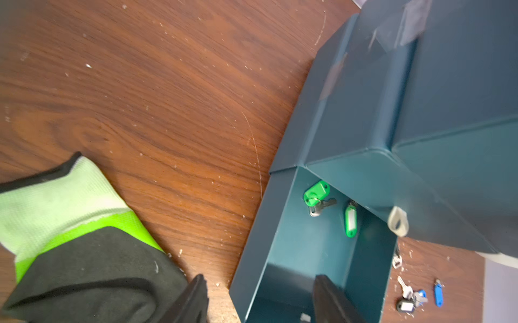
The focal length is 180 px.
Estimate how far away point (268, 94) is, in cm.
25.3
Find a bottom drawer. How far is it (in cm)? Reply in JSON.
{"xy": [297, 247], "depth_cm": 25.0}
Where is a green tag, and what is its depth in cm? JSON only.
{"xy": [349, 214], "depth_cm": 28.1}
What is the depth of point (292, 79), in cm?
27.2
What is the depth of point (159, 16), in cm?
20.1
